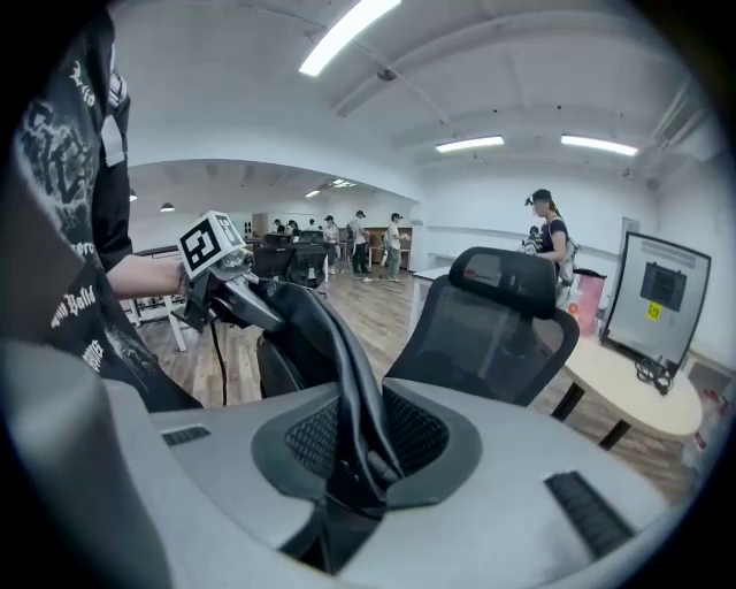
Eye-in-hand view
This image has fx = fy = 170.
**distance from camera to point (x=230, y=375)? Give it in meters. Answer in JSON.**
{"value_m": 1.10}

**What is the direct line distance between point (x=373, y=150) and point (x=357, y=333)? Give it in meters. Answer in JSON.**
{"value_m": 3.73}

**Depth to point (x=400, y=170), please. Give it in meters. Answer in JSON.**
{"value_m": 3.84}

